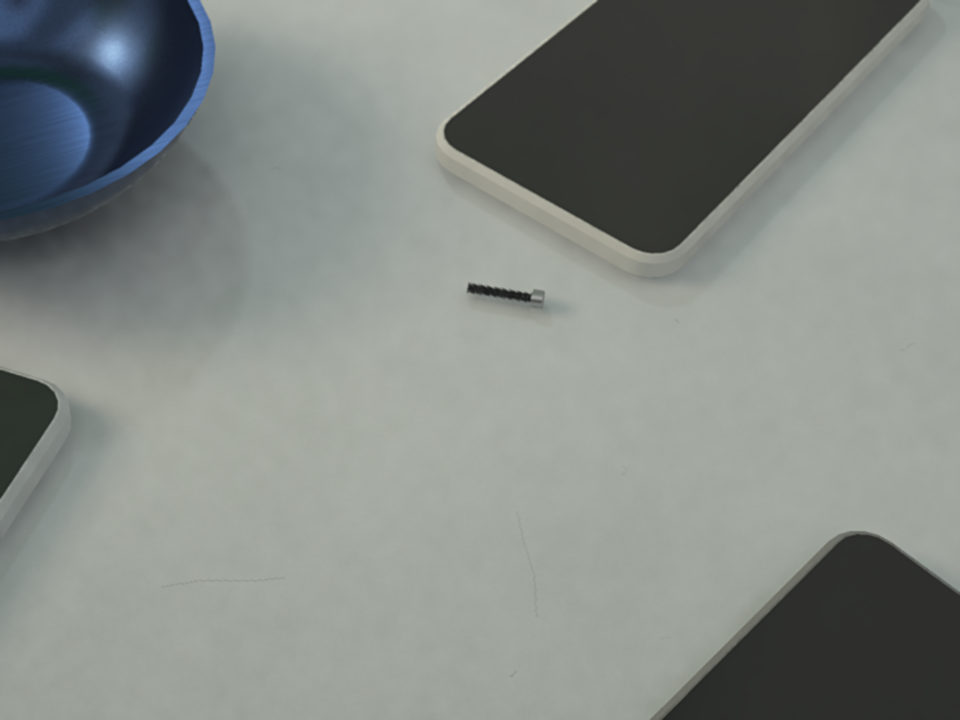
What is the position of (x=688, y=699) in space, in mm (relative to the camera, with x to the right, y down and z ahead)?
(41, 67, 303)

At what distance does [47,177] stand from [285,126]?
66 mm

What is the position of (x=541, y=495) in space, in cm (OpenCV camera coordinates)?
(1.4, 3.0, 34.4)

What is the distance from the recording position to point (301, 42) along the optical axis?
444 mm

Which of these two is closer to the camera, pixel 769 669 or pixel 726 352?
pixel 769 669

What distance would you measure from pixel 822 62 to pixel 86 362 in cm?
22.3

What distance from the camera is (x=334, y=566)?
0.33 metres

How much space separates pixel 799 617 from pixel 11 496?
0.17 m

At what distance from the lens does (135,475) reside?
1.118 feet

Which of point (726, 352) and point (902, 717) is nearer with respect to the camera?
point (902, 717)

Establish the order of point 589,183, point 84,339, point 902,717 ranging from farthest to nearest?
point 589,183, point 84,339, point 902,717

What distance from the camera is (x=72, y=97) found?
415mm

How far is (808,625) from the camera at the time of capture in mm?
316

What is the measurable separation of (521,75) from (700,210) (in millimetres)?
69

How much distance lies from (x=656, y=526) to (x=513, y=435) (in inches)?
1.56

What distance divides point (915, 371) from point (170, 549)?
0.18 meters

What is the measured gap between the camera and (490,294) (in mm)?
380

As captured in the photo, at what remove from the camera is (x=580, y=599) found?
1.071ft

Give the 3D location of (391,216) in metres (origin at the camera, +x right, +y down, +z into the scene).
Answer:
(-0.023, -0.037, 0.399)

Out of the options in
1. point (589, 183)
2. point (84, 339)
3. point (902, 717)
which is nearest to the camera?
point (902, 717)

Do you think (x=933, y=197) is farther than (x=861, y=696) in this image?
Yes

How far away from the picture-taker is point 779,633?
31.4 cm

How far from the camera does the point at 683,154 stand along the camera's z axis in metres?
0.41
